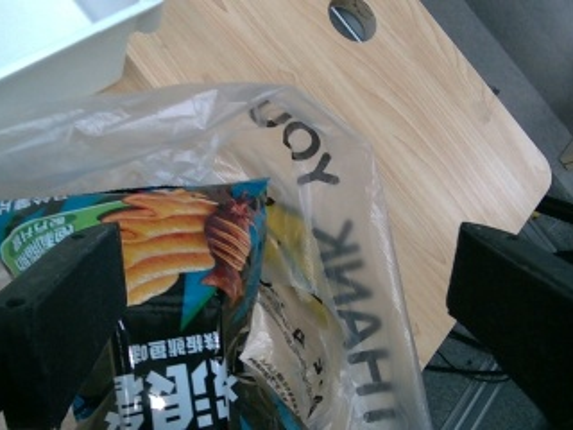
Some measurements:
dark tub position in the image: Dark tub not found.
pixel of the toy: Not in view.
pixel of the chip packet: (x=171, y=239)
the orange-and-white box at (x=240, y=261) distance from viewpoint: Not in view.
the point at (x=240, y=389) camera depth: 161mm.
